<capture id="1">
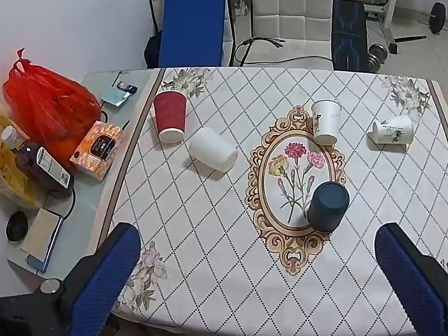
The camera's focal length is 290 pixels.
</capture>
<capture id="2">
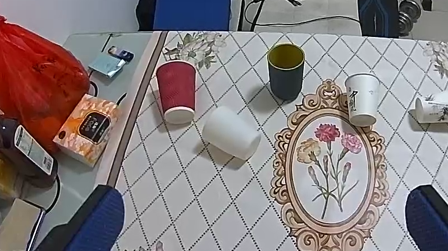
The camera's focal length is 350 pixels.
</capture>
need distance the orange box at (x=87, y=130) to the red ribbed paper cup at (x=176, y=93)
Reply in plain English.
Estimated: 0.201 m.
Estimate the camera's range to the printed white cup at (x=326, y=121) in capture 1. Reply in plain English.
Approximately 0.637 m.
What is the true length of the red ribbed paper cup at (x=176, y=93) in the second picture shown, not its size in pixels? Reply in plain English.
Estimated 0.134 m.
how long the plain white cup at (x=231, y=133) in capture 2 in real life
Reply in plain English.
I'd put the plain white cup at (x=231, y=133) in capture 2 at 0.109 m.
